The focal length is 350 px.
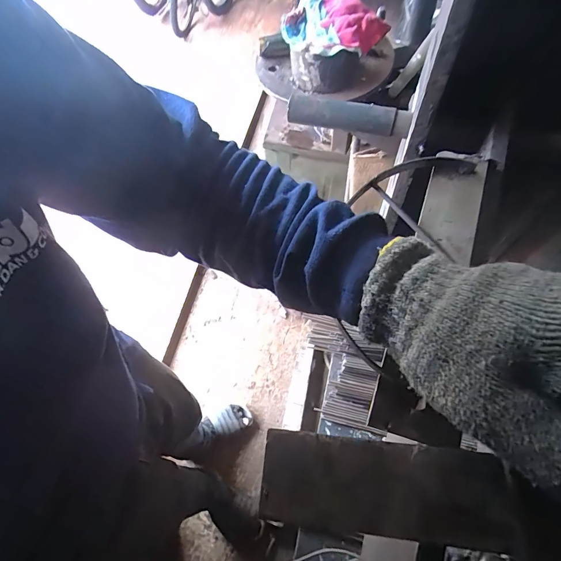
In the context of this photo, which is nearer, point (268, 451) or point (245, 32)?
point (268, 451)

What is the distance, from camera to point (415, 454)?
0.210m

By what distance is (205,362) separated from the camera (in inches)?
49.94

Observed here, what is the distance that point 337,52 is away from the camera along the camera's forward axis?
51.5 cm

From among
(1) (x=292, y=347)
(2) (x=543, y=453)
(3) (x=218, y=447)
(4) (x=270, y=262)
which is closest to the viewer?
(2) (x=543, y=453)

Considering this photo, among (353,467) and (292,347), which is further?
(292,347)

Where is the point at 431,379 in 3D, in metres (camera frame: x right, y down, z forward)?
(0.071, 0.047, 0.165)

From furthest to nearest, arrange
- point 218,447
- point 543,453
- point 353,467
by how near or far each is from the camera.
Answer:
1. point 218,447
2. point 353,467
3. point 543,453

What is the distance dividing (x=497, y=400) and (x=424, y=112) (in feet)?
1.091

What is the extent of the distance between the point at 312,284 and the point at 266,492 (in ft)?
0.414

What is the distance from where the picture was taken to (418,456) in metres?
0.209

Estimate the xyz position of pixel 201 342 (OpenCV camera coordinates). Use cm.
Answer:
(-29.0, 22.8, 129.4)

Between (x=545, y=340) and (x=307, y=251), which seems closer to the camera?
(x=545, y=340)

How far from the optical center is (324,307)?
227 millimetres

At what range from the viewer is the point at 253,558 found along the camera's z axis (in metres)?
0.971

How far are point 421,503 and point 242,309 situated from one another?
1.170 m

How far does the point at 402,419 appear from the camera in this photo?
25.6 centimetres

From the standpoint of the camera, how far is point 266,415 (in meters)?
1.175

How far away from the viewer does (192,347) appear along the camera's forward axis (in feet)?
4.248

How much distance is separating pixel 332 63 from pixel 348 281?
47.4 centimetres

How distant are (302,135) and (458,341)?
95.7cm

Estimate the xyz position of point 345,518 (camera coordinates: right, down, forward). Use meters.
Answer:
(0.037, 0.133, 0.197)

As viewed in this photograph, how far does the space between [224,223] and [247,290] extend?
1121 mm
